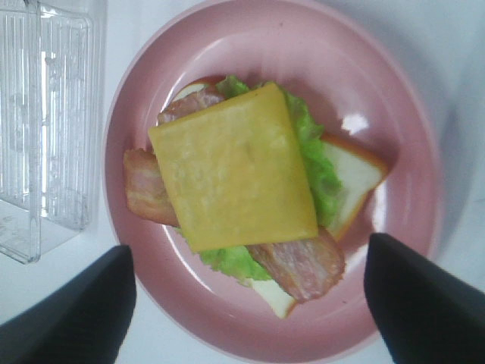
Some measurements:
Move the jaws to point at the bacon at (305, 267): how far each way?

34 mm right, 46 mm down

190 mm forward along the gripper axis — would that still leave it short of the plate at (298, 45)? (yes/no)

no

Where does the plate sit, left or right, with respect to the gripper?

right

Is the bacon at (305, 267) still farther away than 26 mm along the line the tool tip is pointing? (yes/no)

yes

Find how much the plate is above or below the end effector axis, per the wrist camera.

61 mm up

